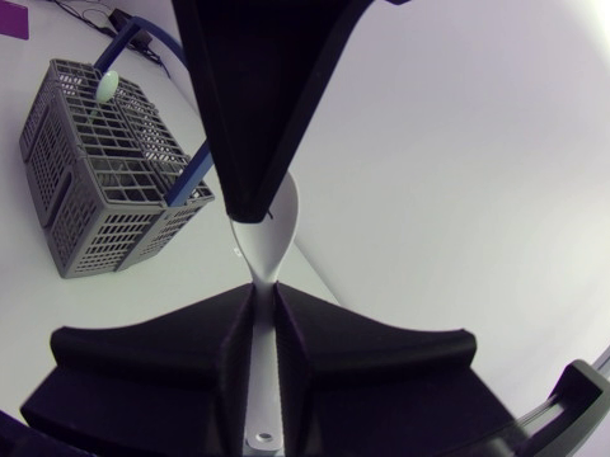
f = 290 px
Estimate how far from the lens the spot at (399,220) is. 687 millimetres
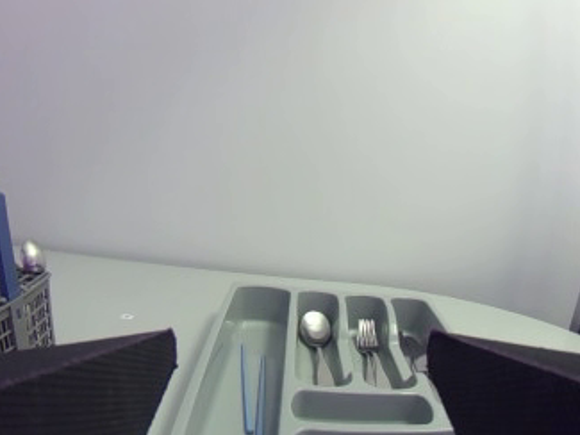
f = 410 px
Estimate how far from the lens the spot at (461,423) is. 76 millimetres
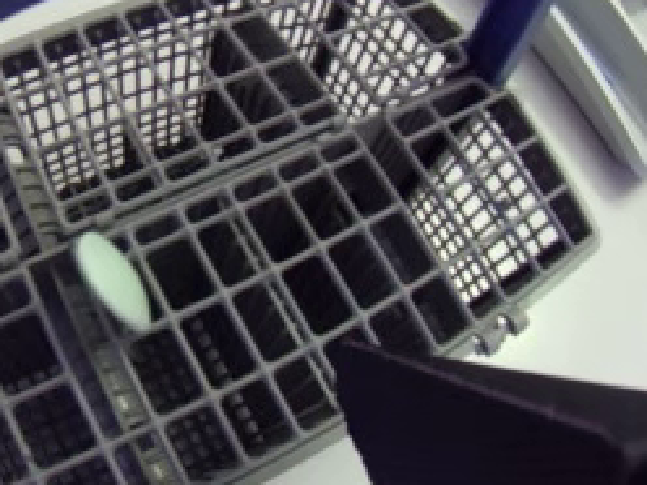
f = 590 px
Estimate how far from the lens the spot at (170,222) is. 151 millimetres
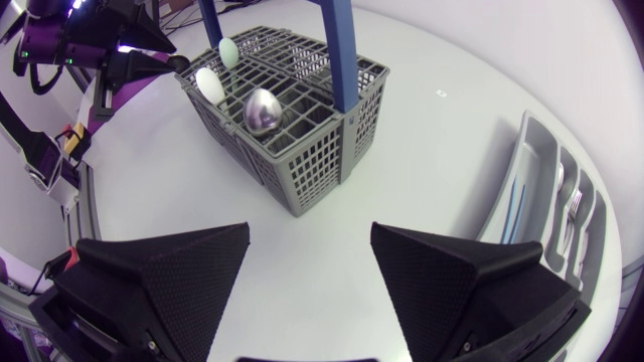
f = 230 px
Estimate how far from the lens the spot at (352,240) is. 234 millimetres
